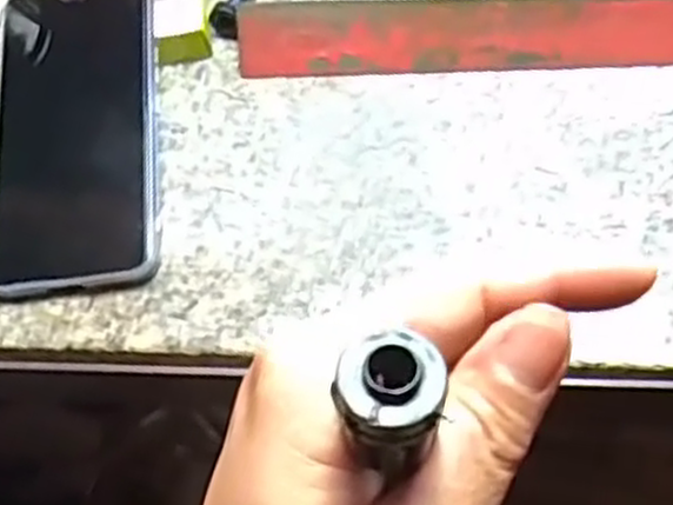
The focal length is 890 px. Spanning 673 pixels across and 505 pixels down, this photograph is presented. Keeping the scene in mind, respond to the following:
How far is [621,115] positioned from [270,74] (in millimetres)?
175

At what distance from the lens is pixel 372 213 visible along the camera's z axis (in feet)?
1.315

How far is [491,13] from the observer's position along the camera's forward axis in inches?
16.68

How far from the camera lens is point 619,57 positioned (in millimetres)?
426

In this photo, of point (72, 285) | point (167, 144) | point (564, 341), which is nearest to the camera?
point (564, 341)

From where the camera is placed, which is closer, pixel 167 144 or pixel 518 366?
pixel 518 366

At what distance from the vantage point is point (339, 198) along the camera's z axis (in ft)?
1.338

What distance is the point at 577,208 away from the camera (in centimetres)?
38.9

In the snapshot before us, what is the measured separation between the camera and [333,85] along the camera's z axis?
444mm

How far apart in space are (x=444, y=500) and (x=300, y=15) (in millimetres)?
329

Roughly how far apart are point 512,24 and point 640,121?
78 mm

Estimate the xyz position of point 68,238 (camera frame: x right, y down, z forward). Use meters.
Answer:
(-0.116, -0.006, 0.398)

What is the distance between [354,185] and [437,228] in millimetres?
45

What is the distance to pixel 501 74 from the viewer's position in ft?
1.430

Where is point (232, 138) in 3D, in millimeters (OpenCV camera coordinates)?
(-50, -55, 435)

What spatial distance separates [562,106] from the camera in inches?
16.50

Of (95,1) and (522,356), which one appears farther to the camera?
(95,1)

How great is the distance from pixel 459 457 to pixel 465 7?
0.306m

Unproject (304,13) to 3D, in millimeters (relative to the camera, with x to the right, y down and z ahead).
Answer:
(-16, -119, 443)

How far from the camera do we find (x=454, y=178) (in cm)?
40.6

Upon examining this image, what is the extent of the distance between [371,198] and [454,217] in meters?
0.039

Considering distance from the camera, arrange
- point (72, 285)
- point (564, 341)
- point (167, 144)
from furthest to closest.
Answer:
point (167, 144) → point (72, 285) → point (564, 341)

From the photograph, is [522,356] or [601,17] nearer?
[522,356]
